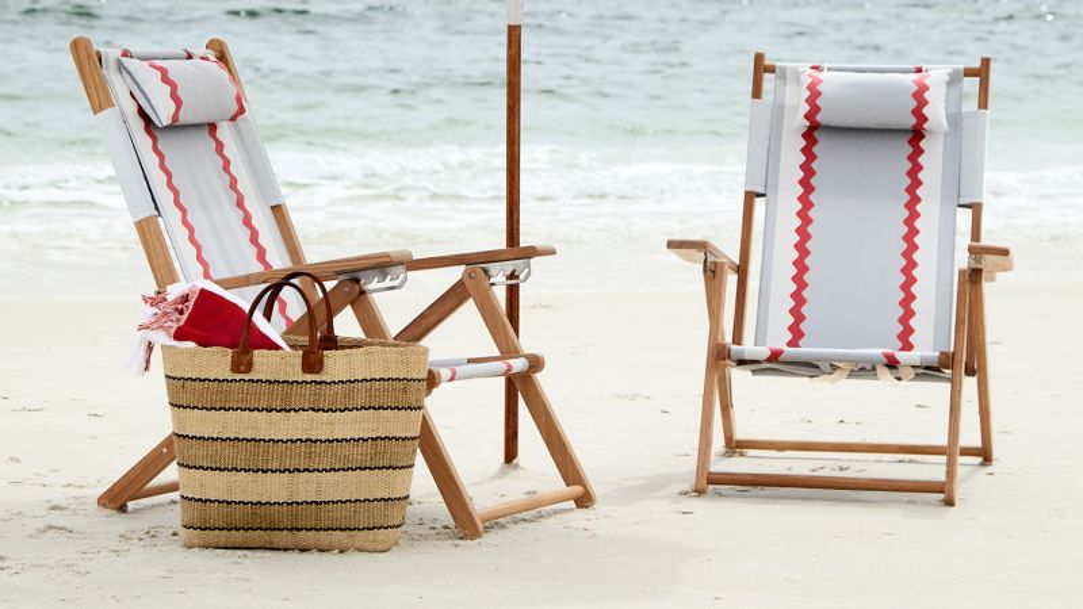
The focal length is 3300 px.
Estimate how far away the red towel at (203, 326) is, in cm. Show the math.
Edge pixels: (135, 367), (286, 341)
True size: about 26.4 cm
Size in the image = sqrt((286 - 135)^2 + (367 - 341)^2) = 153 px
Depth = focal length * true size / size in the image = 3300 * 26.4 / 153 = 569.4 cm
